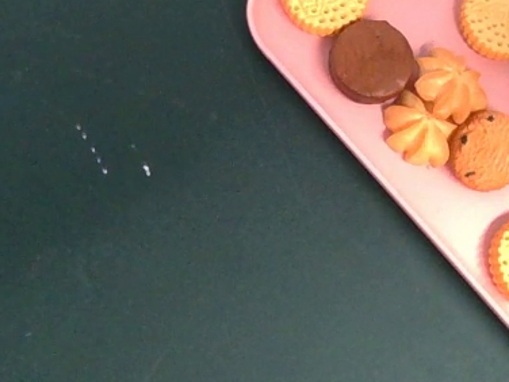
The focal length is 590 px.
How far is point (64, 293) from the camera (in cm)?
27.9
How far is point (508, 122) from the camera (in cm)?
30.9
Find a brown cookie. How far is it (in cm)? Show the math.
Location: (489, 141)
Edges: (487, 110), (487, 190)
Span in the image = 190 - 110 = 80 px
Actual span ≈ 4.1 cm
Depth = focal length * actual span / span in the image = 590 * 4.1 / 80 = 30.2 cm
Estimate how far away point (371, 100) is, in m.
0.30
